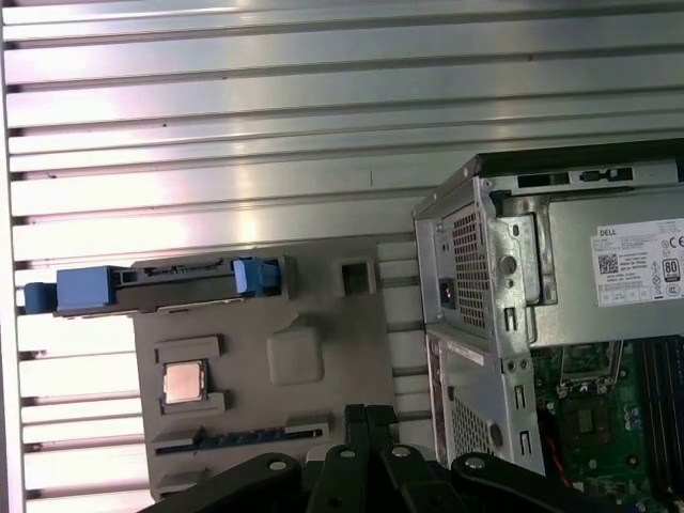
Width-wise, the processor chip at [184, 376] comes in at 1.4 inches.
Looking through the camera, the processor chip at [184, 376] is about 14.0 inches away.
